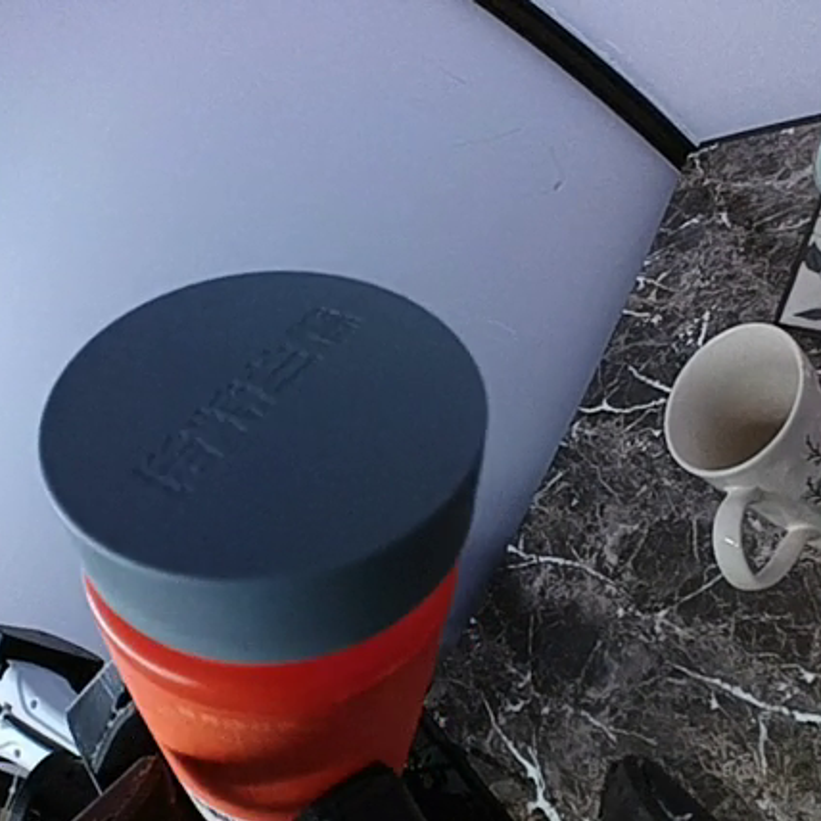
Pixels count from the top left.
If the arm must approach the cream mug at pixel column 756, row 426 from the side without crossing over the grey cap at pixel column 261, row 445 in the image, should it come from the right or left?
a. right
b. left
a

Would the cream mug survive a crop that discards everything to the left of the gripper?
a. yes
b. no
a

